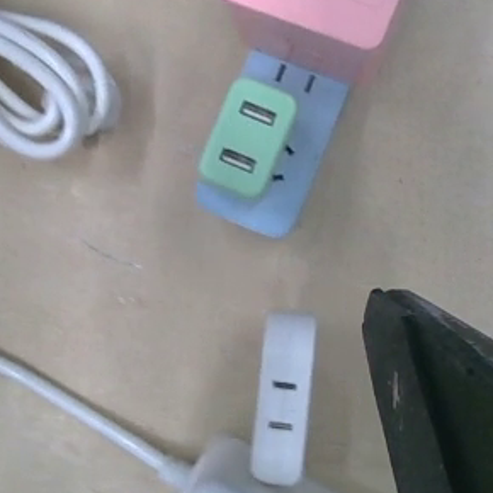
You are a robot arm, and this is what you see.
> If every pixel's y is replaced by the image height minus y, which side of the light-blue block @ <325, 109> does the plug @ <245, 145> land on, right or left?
left
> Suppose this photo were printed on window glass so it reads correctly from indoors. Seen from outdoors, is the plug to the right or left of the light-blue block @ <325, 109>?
right
